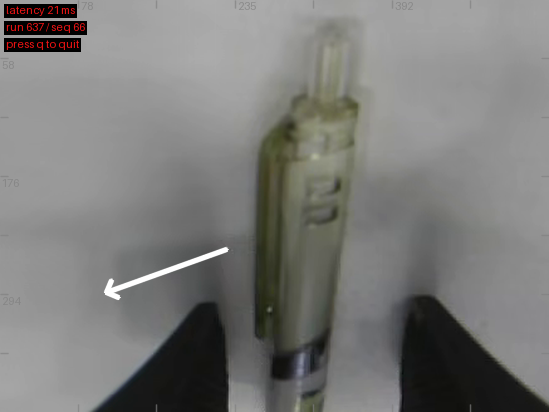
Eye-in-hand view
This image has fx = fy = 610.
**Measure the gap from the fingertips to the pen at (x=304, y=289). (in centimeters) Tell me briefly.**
I'd put it at 1.7 cm.

